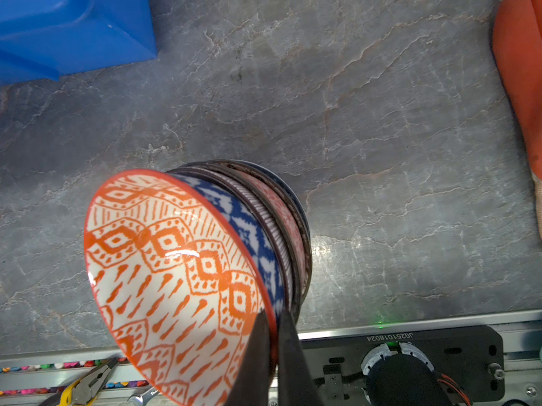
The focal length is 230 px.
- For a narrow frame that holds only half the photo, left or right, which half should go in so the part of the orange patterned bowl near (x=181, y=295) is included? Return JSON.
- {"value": "left"}
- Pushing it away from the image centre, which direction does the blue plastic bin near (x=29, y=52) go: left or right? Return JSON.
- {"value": "left"}
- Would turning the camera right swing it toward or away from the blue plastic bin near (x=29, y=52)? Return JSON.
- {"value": "away from"}
